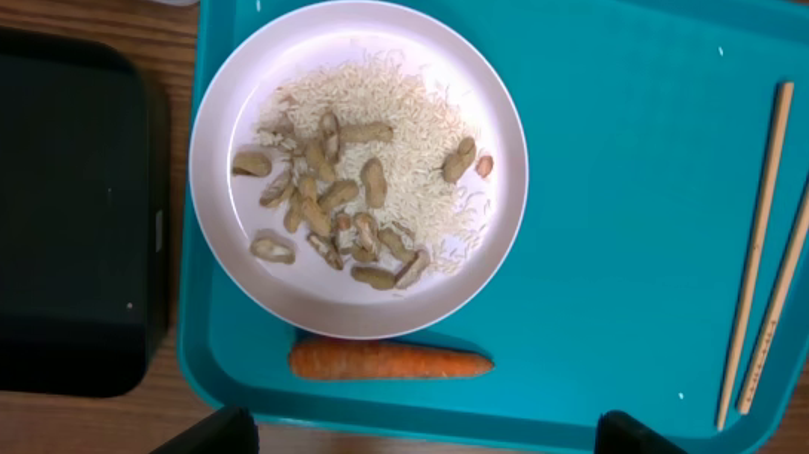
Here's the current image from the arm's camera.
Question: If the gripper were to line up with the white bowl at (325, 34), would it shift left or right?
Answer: Left

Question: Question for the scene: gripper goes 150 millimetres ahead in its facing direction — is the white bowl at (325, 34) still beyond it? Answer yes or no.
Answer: Yes

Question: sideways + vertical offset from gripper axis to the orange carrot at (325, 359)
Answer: 60 millimetres left, 108 millimetres down

